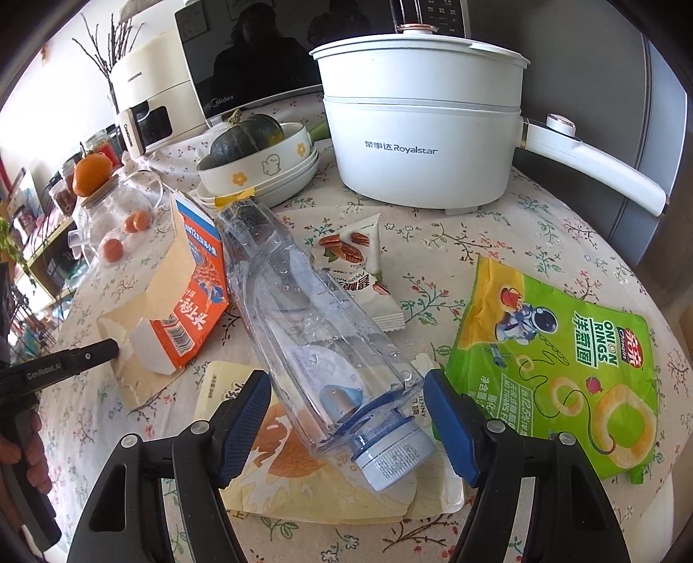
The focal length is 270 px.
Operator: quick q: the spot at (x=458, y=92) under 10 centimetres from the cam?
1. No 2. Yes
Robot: 1. No
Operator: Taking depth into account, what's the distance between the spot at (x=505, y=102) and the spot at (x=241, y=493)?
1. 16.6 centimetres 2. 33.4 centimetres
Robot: 2. 33.4 centimetres
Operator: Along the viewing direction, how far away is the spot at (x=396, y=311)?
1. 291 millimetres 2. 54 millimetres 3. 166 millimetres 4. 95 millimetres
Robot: 3. 166 millimetres
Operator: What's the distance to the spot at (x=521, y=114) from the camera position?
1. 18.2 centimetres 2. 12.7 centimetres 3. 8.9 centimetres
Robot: 1. 18.2 centimetres
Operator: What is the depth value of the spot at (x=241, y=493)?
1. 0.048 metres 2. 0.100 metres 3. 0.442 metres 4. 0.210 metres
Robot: 2. 0.100 metres
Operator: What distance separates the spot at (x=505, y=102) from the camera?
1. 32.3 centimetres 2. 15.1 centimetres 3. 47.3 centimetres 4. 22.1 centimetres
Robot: 2. 15.1 centimetres
